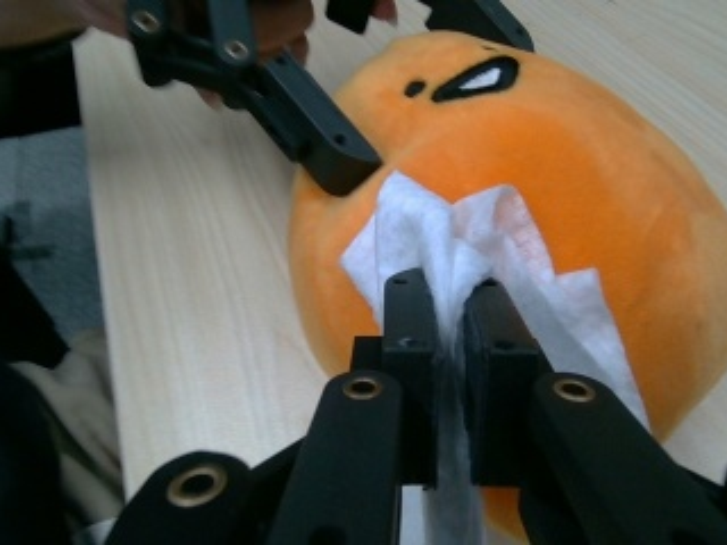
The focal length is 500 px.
### Where along the depth axis is the white wipe at (478, 241), counting from the camera? Round it.
0.09 m

### Does the gap between the lens and the spot at (546, 384) exceed 0.1 m? Return a boolean.
false

### What is the depth value of the spot at (121, 126)? Round it.
0.31 m

